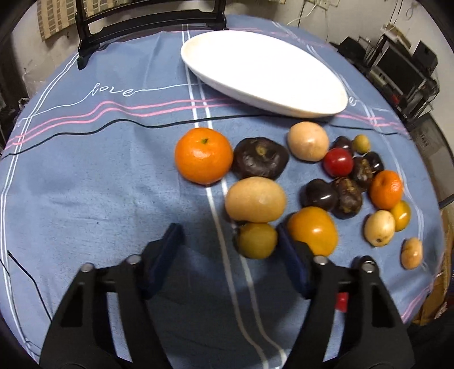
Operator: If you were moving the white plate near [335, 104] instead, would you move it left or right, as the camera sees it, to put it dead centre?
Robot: left
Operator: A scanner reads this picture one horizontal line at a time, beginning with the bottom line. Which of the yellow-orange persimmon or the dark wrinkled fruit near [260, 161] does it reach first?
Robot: the yellow-orange persimmon
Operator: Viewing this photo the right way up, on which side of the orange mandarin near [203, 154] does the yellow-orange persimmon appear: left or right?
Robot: right
